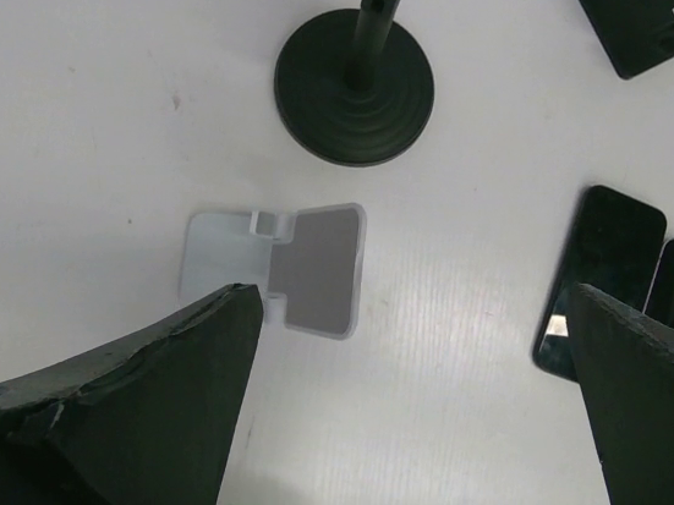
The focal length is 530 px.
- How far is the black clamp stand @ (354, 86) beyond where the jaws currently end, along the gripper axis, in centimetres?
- 22.8cm in the pointing direction.
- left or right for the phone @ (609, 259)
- Right!
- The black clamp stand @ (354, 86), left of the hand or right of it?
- Looks like left.
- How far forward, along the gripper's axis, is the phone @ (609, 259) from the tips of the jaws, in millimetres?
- 163mm from the fingertips.
